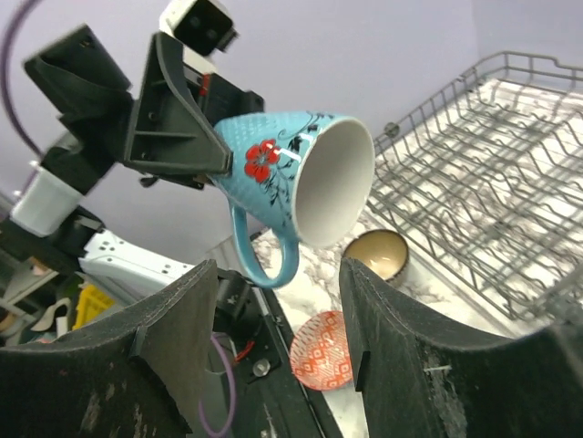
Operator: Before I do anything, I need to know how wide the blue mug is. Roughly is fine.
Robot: I'd estimate 94 millimetres.
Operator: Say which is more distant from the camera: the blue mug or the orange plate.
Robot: My answer is the orange plate.
